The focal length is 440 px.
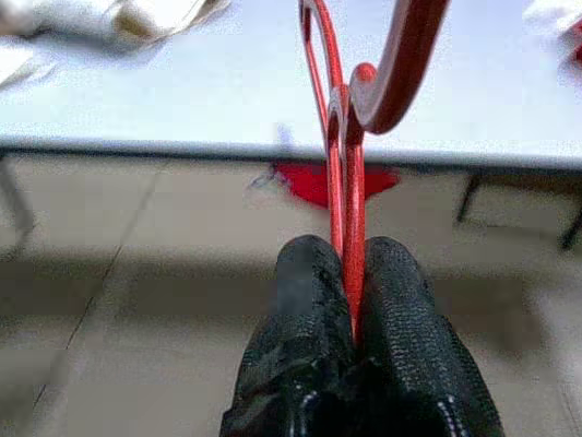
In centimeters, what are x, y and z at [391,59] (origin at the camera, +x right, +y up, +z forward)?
(1.2, 1.9, 5.4)

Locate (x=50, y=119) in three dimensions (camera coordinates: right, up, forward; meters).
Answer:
(-0.189, 0.078, 0.362)

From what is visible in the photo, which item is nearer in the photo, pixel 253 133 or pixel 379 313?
pixel 379 313

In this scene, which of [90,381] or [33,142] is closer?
[33,142]

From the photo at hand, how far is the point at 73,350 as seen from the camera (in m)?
0.994

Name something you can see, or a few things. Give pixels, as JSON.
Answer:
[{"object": "red bar", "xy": [343, 182]}]

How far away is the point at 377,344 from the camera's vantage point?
0.063m

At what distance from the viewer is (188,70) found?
43.8 cm

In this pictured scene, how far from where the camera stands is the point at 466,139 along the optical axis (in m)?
0.344

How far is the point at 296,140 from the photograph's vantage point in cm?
33.8

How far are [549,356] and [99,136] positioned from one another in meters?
1.036

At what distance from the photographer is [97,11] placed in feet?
1.421

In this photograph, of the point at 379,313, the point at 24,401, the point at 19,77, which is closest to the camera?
the point at 379,313

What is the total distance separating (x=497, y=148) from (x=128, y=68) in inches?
13.56

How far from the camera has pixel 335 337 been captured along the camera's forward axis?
0.062m

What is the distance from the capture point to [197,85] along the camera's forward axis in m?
0.411

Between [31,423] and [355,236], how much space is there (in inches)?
40.52
